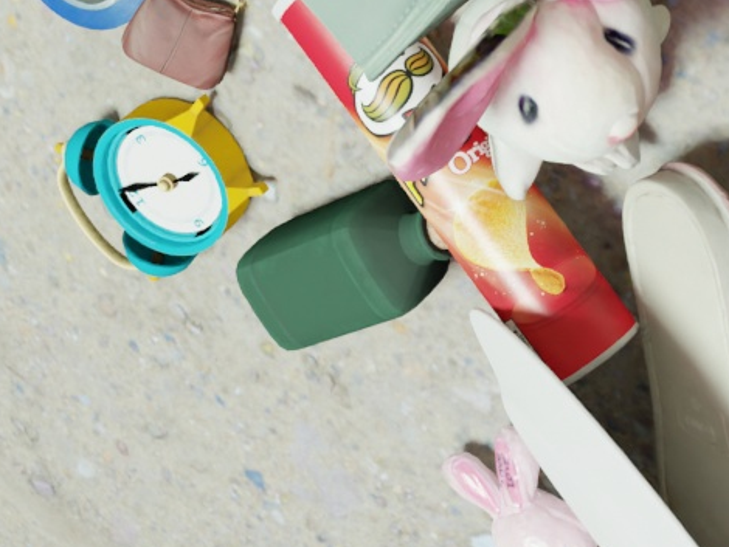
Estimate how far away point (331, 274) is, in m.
0.692
